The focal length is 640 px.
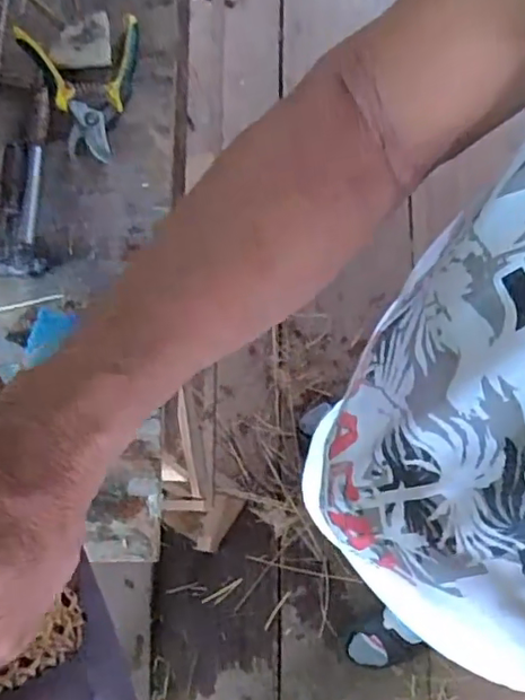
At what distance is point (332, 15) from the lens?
1.703 meters

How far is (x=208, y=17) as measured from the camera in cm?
156.3

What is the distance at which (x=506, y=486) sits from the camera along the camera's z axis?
277 millimetres

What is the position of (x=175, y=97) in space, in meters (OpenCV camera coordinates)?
(-0.100, -0.288, 0.808)

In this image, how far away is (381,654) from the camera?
118.9cm

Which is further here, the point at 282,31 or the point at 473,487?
the point at 282,31

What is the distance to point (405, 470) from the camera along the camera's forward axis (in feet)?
1.143

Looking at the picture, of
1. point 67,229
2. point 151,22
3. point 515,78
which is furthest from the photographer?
point 151,22

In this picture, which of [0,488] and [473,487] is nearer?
[0,488]

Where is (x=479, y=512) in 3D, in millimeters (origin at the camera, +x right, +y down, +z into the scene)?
(105, 79, 297)

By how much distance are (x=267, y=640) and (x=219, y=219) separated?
113.0 cm

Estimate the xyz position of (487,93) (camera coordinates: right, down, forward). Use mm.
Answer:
(96, -106, 286)

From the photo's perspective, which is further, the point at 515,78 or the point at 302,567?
the point at 302,567

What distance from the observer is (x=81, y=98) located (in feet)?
2.545

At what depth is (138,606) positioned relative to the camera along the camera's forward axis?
125.1 centimetres

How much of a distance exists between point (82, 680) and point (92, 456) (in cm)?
17.6

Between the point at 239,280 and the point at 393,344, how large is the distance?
0.400 ft

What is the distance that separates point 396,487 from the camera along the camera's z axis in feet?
1.186

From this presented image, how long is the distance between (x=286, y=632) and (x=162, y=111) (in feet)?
3.137

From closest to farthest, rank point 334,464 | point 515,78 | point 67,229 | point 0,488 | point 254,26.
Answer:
point 0,488, point 515,78, point 334,464, point 67,229, point 254,26

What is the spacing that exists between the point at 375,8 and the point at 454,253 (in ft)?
5.310

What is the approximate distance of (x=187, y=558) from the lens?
1285 mm

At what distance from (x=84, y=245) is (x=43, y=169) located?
3.89 inches
